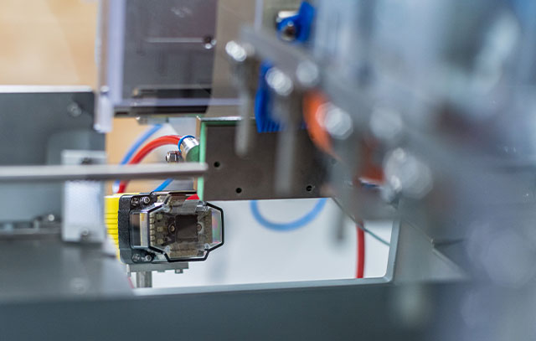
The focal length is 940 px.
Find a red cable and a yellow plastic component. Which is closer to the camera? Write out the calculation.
Red cable: at (148, 150), depth: about 68.7 cm
Yellow plastic component: at (112, 218), depth: about 60.5 cm
Depths: 60.5 < 68.7
Closer to the camera: yellow plastic component
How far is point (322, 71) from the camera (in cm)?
41.9
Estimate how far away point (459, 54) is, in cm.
40.5
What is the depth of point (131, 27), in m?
0.544
